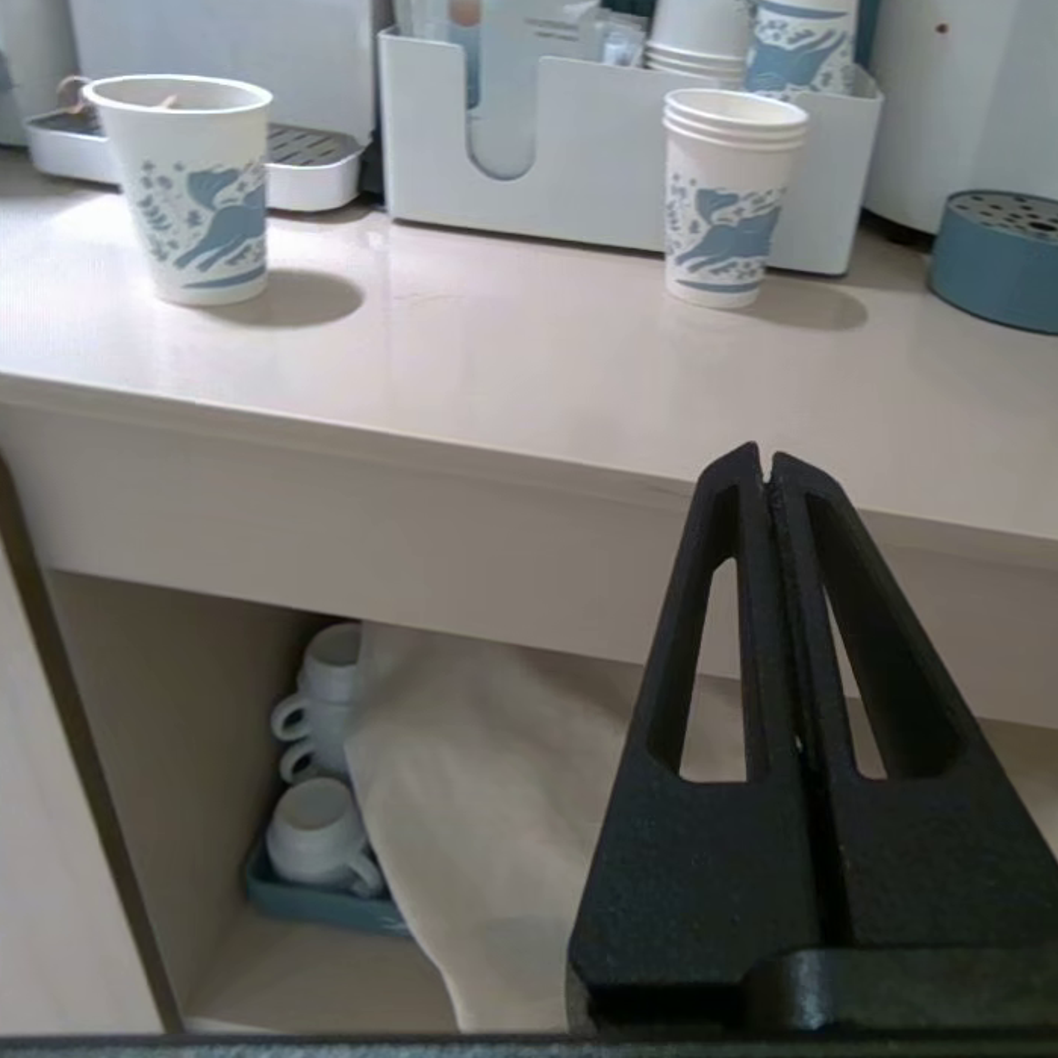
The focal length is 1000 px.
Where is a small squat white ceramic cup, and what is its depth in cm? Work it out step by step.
Location: (320, 840)
Edges: (295, 786), (333, 887)
Apparent span = √((333 - 295)² + (887 - 786)²) = 108 px
Physical span ≈ 7.9 cm
Distance = focal length · physical span / apparent span = 1000 · 7.9 / 108 = 73.1 cm
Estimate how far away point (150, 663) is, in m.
0.563
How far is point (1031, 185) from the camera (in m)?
0.633
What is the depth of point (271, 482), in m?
0.412
